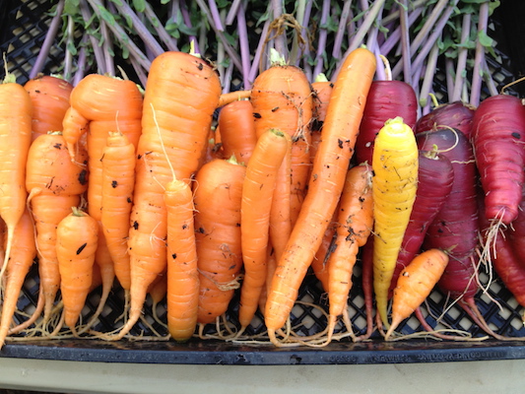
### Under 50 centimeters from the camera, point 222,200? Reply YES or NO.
YES

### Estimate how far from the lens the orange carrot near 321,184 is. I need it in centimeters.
33.8

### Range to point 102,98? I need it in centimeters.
33.3

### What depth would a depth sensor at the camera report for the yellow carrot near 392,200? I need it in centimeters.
32.2

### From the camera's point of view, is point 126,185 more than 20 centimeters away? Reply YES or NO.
YES

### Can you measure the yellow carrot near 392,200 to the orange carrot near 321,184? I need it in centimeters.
4.9

